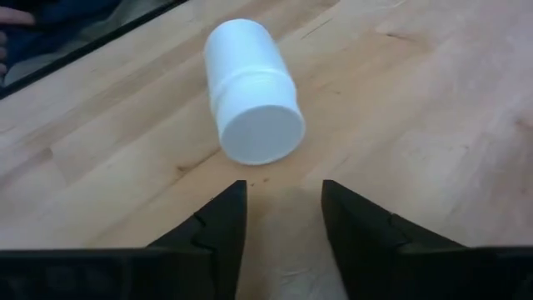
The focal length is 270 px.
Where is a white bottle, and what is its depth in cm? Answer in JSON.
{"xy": [252, 87], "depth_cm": 10.7}
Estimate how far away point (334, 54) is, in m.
0.178
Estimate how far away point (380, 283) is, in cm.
6.4
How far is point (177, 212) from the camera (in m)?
0.123
